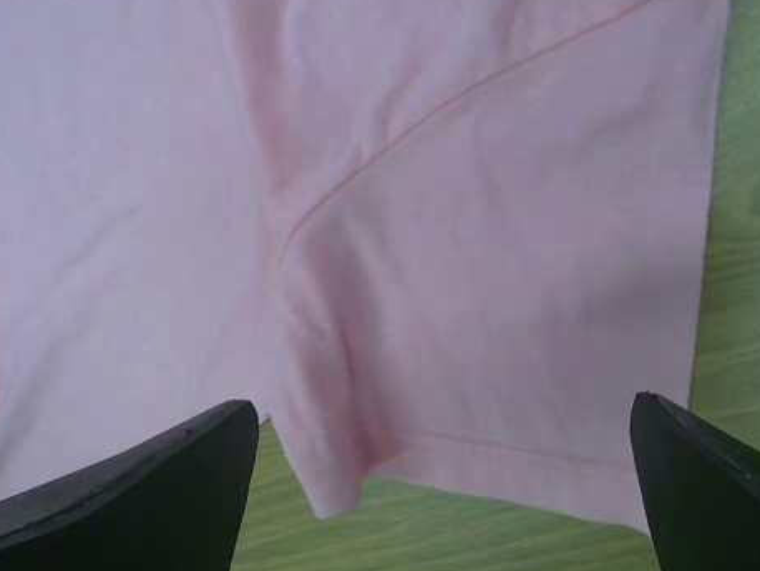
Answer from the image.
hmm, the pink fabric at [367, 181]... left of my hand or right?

Left

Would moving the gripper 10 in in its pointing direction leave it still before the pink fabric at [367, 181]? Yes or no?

No

